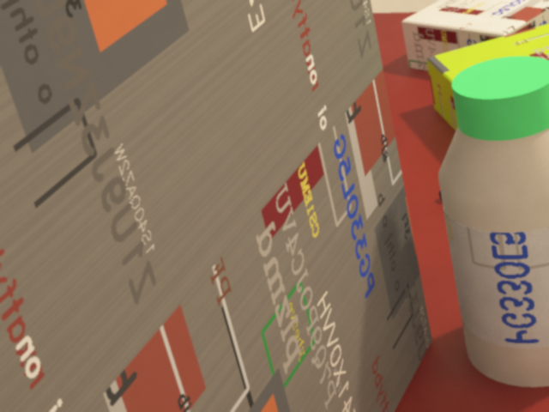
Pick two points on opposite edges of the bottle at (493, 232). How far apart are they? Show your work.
Real span ≈ 10.0 cm
Opposite edges: (493, 59), (493, 378)
Span in pixels = 378 − 59 = 319 px
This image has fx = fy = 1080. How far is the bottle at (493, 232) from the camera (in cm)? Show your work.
Depth = focal length × real span / span in pixels = 1080 × 10.0 / 319 = 33.9 cm
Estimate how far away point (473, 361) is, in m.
0.35
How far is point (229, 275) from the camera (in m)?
0.25
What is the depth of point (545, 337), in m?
0.33
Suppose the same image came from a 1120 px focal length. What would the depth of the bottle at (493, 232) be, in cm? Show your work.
Depth = focal length × real span / span in pixels = 1120 × 10.0 / 319 = 35.1 cm
